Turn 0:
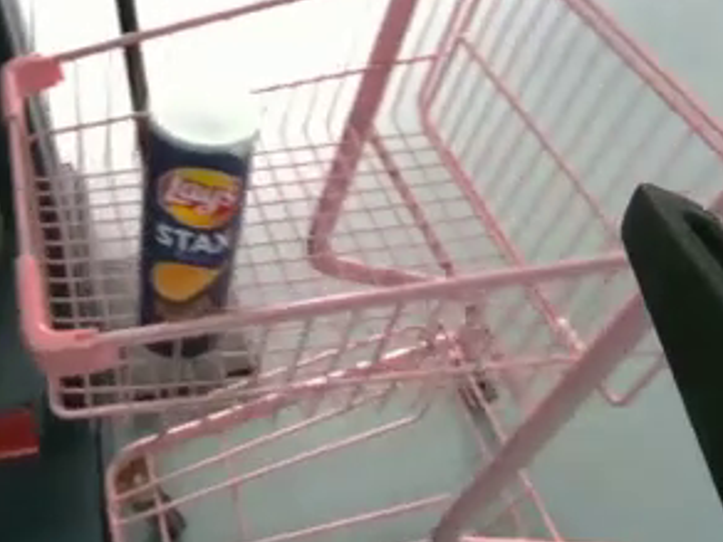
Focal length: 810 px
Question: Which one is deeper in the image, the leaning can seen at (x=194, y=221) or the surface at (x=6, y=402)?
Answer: the surface at (x=6, y=402)

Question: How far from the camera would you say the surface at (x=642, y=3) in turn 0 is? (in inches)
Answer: about 93.6 inches

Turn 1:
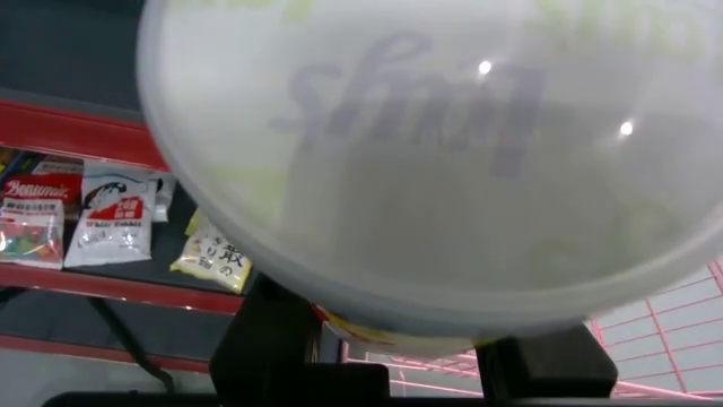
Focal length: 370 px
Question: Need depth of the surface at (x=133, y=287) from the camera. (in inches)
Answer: about 25.8 inches

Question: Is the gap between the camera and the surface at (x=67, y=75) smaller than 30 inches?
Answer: yes

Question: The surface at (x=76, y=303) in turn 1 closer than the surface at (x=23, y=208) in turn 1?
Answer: no

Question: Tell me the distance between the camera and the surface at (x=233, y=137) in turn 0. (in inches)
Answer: about 18.1 inches

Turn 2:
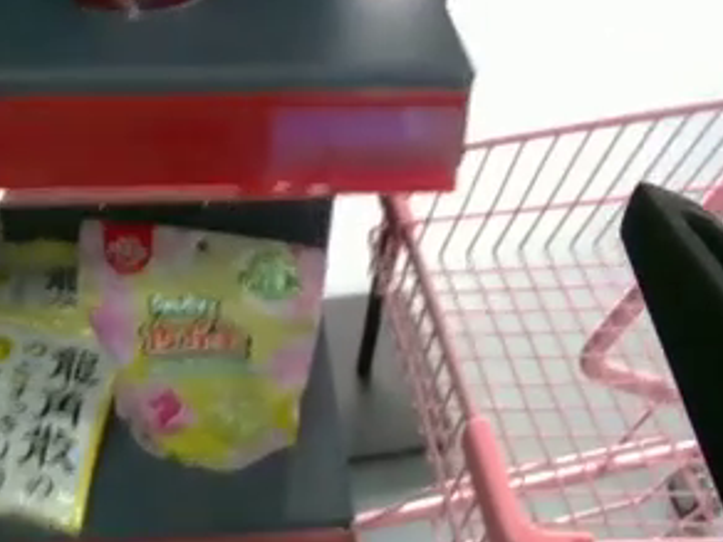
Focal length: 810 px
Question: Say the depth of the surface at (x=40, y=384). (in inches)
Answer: about 25.1 inches

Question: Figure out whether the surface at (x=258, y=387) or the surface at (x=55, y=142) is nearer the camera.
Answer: the surface at (x=55, y=142)

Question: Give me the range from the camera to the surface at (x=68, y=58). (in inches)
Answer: about 11.3 inches

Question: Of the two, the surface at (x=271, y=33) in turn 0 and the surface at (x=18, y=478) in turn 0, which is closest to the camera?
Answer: the surface at (x=18, y=478) in turn 0

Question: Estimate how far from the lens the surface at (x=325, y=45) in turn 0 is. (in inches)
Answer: about 83.2 inches

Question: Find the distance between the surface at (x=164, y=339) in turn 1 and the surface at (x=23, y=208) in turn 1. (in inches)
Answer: about 18.7 inches

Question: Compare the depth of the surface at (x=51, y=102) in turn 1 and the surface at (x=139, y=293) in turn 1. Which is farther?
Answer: the surface at (x=139, y=293) in turn 1

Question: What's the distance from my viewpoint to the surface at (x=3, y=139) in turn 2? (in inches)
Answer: about 10.9 inches

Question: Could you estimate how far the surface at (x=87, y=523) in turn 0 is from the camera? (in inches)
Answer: about 38.9 inches

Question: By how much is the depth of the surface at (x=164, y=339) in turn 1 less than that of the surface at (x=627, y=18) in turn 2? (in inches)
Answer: 53.6 inches

